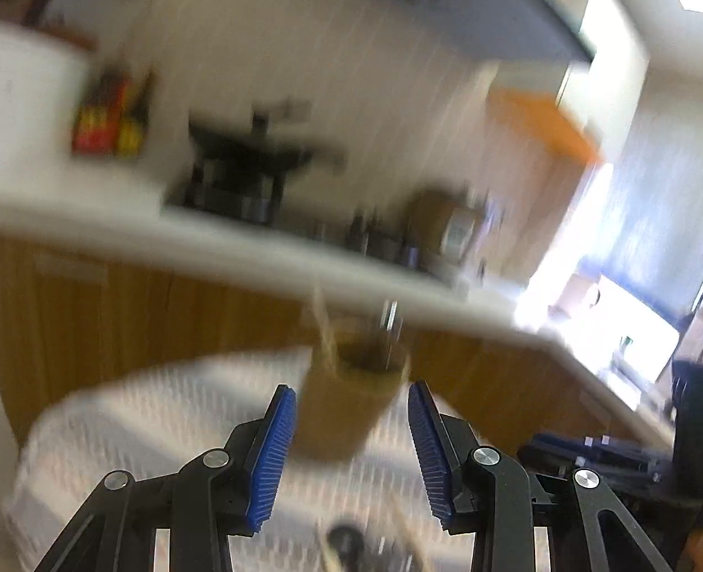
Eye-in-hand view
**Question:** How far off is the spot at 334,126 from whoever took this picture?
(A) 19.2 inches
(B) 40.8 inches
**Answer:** B

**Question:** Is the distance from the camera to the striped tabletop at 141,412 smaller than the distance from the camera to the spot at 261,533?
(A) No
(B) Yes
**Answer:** A

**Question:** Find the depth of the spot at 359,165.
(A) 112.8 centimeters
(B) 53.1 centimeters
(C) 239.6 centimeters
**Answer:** A

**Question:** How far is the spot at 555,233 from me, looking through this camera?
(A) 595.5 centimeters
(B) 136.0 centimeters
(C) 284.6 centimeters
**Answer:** B

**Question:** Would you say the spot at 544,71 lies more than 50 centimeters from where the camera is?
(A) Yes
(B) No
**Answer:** A

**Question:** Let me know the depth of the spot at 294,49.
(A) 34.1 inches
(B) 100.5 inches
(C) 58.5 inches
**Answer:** A

